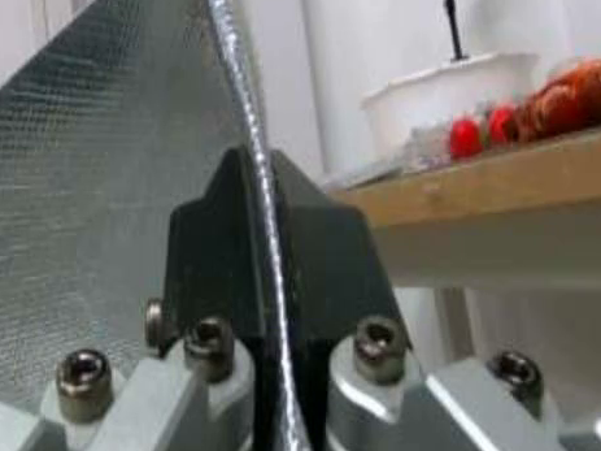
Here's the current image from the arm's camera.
### Give an estimate of the distance between the point at (x=486, y=38) and the point at (x=303, y=147).
[a] 0.77 meters
[b] 1.13 meters
[c] 1.66 meters
[d] 0.53 meters
d

### Say the depth of the point at (x=303, y=147).
[a] 1.57 meters
[b] 0.84 meters
a

### Estimate the distance between the camera and the point at (x=486, y=38).
[a] 1.16 meters
[b] 0.63 meters
a

### Is the point at (x=338, y=9) less than 2 meters out from the lens?
[a] No
[b] Yes
b

